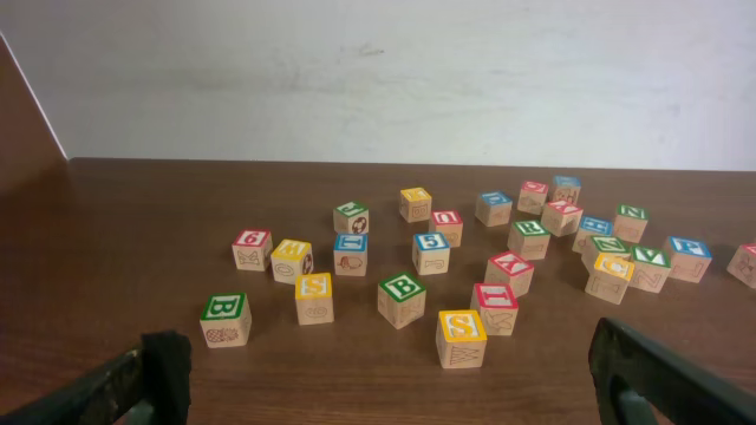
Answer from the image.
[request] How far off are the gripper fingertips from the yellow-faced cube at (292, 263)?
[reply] The gap is 27.3 centimeters.
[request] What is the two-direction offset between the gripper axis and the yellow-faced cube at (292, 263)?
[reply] Move the gripper 8.0 centimeters left and 12.7 centimeters down.
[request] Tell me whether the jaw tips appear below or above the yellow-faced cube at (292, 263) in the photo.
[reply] The jaw tips appear below the yellow-faced cube at (292, 263) in the photo.
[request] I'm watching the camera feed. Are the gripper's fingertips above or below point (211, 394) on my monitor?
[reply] In the camera image, the gripper's fingertips are above point (211, 394).
